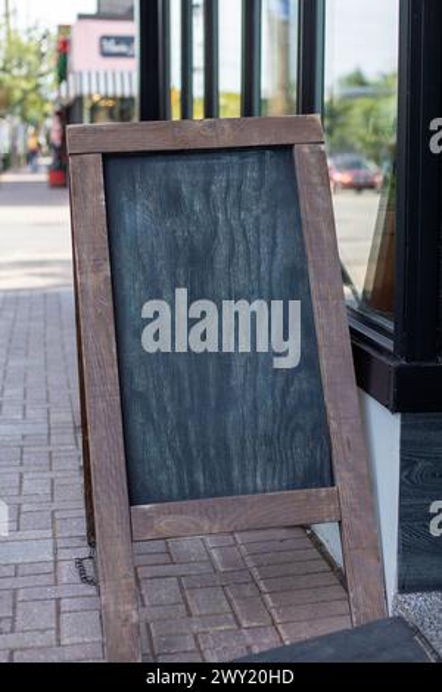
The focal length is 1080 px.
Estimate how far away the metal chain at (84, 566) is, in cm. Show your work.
Opposite edges: (90, 546), (93, 587)
Actual size ≈ 14.9 cm
Size in the image = sqrt((93 - 90)^2 + (587 - 546)^2) = 41 px
Depth = focal length * actual size / size in the image = 1080 * 14.9 / 41 = 392.5 cm
